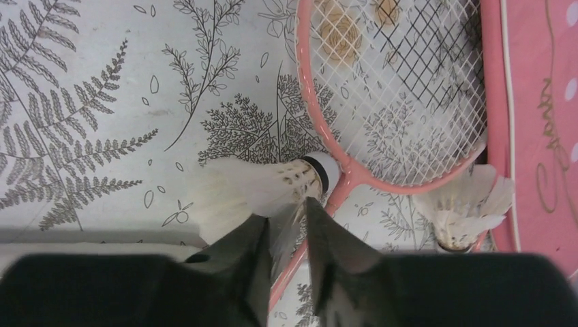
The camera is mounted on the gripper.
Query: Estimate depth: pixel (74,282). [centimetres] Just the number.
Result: 3.2
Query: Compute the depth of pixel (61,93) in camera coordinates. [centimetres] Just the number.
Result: 13.2
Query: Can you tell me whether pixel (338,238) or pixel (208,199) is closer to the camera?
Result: pixel (338,238)
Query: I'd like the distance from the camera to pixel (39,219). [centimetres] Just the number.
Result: 14.0
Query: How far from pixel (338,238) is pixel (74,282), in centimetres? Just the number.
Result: 7.1
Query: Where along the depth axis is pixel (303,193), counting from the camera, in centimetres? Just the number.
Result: 14.8
